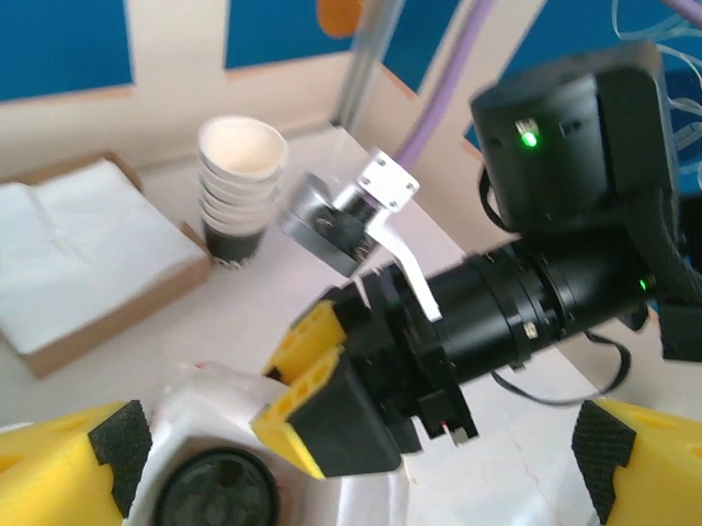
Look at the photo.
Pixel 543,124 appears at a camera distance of 15.8 cm.
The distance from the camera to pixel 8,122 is 47.6 cm.
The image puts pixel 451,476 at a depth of 49.4 cm.
